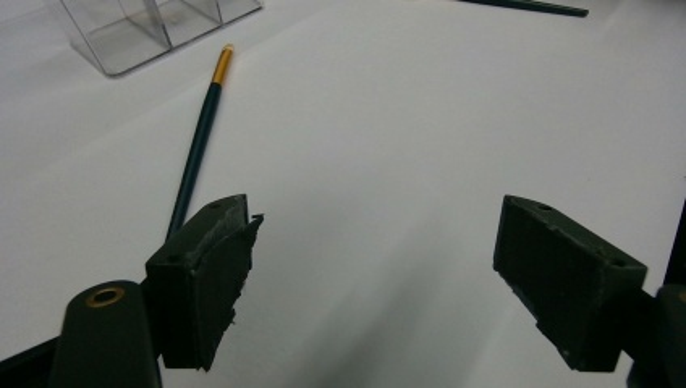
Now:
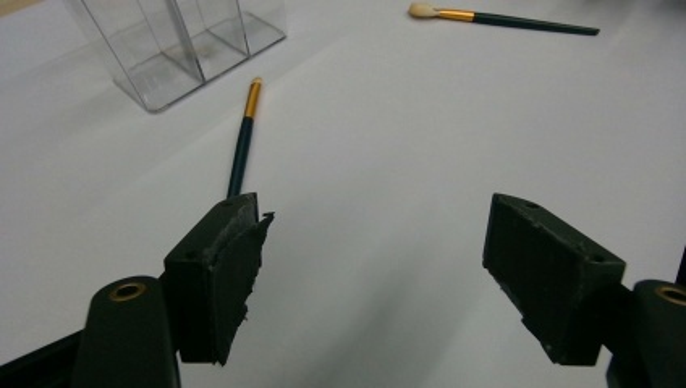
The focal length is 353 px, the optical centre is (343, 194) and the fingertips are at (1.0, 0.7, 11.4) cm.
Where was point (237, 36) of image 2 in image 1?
[209, 5]
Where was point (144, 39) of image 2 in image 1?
[108, 4]
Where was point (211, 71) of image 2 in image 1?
[179, 38]
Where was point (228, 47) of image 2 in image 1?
[200, 15]
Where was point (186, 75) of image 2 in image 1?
[152, 40]
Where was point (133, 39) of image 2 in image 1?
[95, 4]
